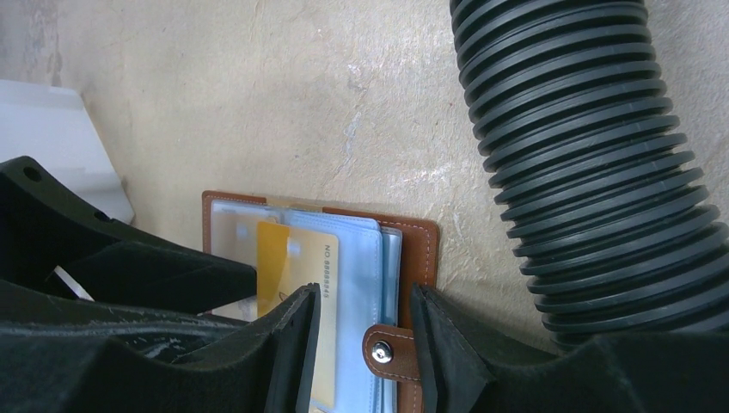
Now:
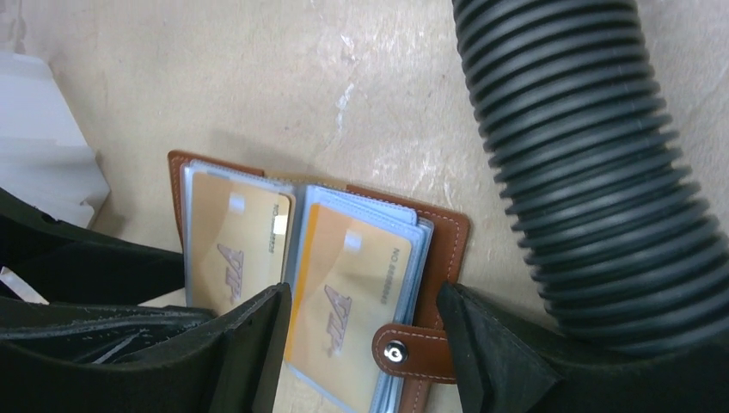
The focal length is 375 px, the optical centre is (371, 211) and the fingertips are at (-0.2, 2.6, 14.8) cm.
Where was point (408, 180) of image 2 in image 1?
[418, 210]
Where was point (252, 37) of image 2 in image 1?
[263, 66]
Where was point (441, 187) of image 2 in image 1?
[451, 217]
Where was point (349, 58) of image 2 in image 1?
[356, 87]
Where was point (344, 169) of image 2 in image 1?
[353, 198]
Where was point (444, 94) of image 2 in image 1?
[451, 122]
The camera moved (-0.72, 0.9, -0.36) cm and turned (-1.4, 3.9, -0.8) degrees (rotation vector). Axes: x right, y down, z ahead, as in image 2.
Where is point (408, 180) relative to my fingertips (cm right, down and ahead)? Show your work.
Match in image 1: (418, 210)
Lens distortion: small
Corrected for the turn = (418, 210) rotated by (1.4, -3.9, 0.8) degrees = (392, 201)
Disparity in y = 201 - 180 = 21 px
Pixels from centre = 201 - 211 = -10 px
Depth = (focal length · move down - pixels from centre · move ahead) / disparity = (375 · 0.9 - (-10) · (-0.36)) / 21 = (337.5 - 3.6) / 21 = 333.9 / 21 = 15.9 cm
Right of the camera = (x - centre x) · depth / focal length = (408 - 371) · 15.9 / 375 = 1.6 cm
Down from the camera = (y - centre y) · depth / focal length = (180 - 211) · 15.9 / 375 = -1.3 cm
Offset = (right, down, depth) - fingertips = (1.6, -1.3, 15.9) - (-0.2, 2.6, 14.8) = (1.8, -3.9, 1.1) cm
If I closed now, would that point be between the fingertips? no
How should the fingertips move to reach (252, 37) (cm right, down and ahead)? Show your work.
Match in image 1: (263, 66)
Lens distortion: small
Corrected for the turn = (263, 66) rotated by (1.4, -3.9, 0.8) degrees = (236, 50)
Disparity in x = 236 - 252 = -16 px
Pixels from centre = 236 - 371 = -135 px
Depth = (focal length · move right - pixels from centre · move ahead) / disparity = (375 · (-0.72) - (-135) · (-0.36)) / (-16) = (-270 - 48.6) / (-16) = -318.6 / (-16) = 19.9 cm
Right of the camera = (x - centre x) · depth / focal length = (252 - 371) · 19.9 / 375 = -6.3 cm
Down from the camera = (y - centre y) · depth / focal length = (37 - 211) · 19.9 / 375 = -9.2 cm
Offset = (right, down, depth) - fingertips = (-6.3, -9.2, 19.9) - (-0.2, 2.6, 14.8) = (-6.1, -11.8, 5.1) cm
If I closed now, would that point be between the fingertips? no
